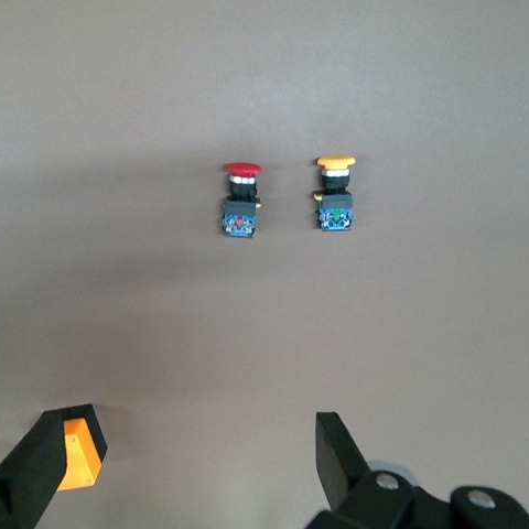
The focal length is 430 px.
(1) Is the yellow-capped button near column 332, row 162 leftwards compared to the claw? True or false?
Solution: false
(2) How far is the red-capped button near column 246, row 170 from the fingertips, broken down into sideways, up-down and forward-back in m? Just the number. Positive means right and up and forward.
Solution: [0.042, 0.126, 0.291]
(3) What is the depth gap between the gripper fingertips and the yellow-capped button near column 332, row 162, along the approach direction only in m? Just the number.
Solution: 0.288
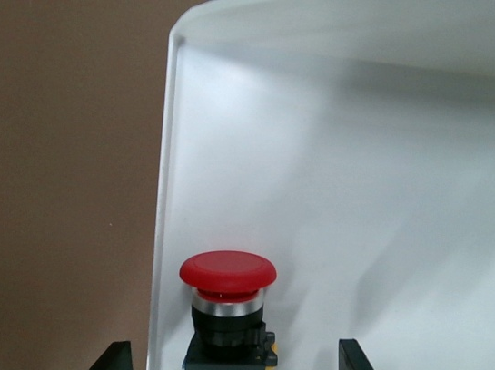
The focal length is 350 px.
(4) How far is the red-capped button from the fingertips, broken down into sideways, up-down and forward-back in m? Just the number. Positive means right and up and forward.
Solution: [-0.002, 0.040, -0.020]
